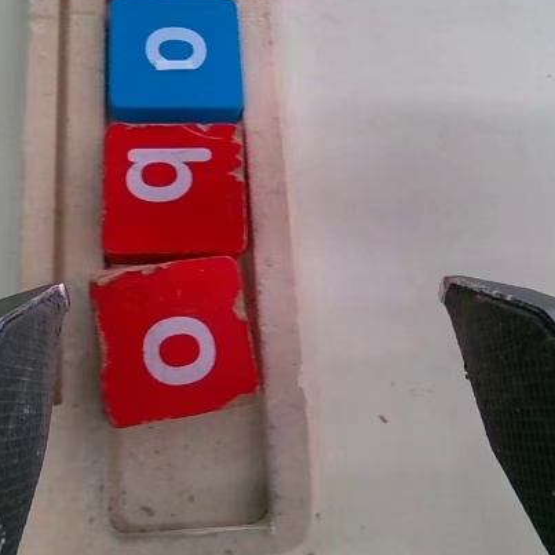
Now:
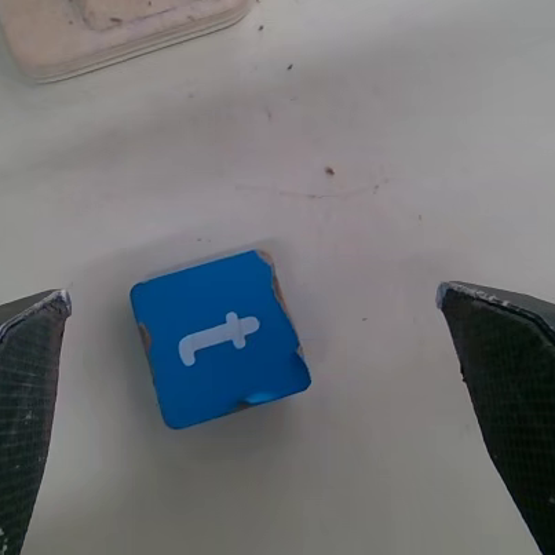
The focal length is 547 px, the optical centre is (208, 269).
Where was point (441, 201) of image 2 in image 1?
out of view
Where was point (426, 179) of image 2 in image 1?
out of view
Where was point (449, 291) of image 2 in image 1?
on the gripper
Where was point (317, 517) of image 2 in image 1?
out of view
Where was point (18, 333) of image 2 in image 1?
on the gripper
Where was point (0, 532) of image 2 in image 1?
on the gripper
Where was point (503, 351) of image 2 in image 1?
on the gripper
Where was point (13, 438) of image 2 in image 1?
on the gripper
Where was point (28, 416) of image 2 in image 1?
on the gripper
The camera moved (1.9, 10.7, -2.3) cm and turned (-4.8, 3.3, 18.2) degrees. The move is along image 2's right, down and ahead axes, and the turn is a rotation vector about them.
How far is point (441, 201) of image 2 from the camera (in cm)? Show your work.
Same point in image 1: out of view, so can't triangulate
Depth ~ 12.6 cm
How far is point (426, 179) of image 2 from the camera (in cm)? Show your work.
Same point in image 1: out of view, so can't triangulate
Depth ~ 12.7 cm
